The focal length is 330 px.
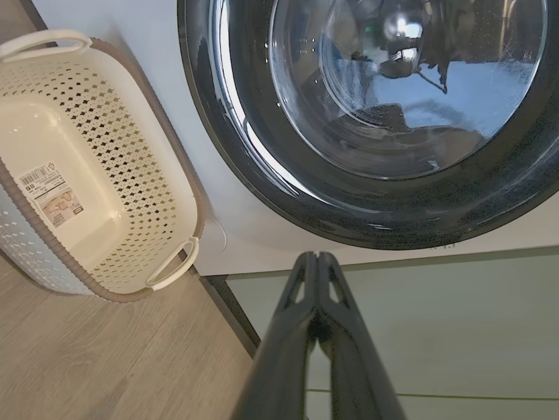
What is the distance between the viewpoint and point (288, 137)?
43.9cm

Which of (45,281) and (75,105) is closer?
(45,281)

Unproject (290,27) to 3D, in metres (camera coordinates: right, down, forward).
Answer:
(0.014, -0.214, 0.386)

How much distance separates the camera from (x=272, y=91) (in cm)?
43.0

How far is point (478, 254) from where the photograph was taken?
44.8 centimetres

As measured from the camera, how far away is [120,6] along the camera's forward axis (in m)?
0.424

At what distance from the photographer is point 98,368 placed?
0.502 metres

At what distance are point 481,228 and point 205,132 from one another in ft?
1.296

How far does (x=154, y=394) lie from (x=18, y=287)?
283 millimetres

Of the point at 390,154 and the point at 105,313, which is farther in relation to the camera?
the point at 105,313

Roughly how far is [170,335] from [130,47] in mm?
478

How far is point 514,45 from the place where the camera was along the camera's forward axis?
1.028 feet

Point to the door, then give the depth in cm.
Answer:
(420,99), 37.7 cm

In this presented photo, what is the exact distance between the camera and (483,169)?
15.01 inches

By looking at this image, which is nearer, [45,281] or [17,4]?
[45,281]

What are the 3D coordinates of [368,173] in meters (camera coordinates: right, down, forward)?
(0.121, -0.050, 0.441)

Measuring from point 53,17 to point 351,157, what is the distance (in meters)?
0.448

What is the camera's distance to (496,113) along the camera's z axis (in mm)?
352
